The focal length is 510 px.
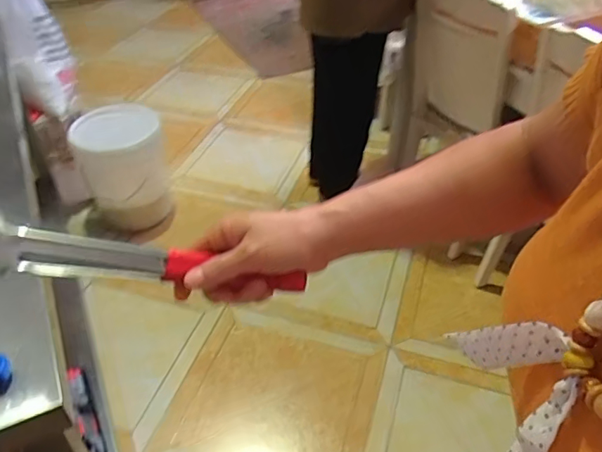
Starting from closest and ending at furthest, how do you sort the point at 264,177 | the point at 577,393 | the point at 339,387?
the point at 577,393
the point at 339,387
the point at 264,177

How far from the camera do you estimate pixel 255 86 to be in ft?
8.99

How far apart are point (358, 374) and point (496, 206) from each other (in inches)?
46.56

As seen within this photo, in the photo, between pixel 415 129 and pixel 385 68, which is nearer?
pixel 415 129

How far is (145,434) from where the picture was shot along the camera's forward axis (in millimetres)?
1359

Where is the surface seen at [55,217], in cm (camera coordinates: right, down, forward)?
(-95.2, -3.3, 195.9)

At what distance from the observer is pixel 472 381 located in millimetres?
1436

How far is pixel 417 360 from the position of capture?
1.51 meters

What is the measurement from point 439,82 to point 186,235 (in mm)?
1065

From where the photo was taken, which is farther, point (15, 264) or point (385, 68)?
point (385, 68)

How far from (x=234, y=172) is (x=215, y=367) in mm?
991

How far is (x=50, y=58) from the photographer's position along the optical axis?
5.575 ft

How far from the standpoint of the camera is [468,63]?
146.7cm

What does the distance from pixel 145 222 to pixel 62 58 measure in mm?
631

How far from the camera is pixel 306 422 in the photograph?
1.38 metres

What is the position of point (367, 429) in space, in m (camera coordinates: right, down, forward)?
(0.179, 0.547, 1.354)

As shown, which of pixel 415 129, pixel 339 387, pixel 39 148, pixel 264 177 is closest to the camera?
pixel 339 387

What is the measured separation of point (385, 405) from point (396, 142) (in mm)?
1118

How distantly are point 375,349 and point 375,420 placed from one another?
26.1cm

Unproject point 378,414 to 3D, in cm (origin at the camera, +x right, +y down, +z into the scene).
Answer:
(21.0, 51.4, 137.4)

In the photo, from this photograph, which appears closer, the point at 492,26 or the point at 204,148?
the point at 492,26

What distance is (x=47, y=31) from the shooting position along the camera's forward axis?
66.43 inches

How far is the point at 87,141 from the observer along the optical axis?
6.056 ft
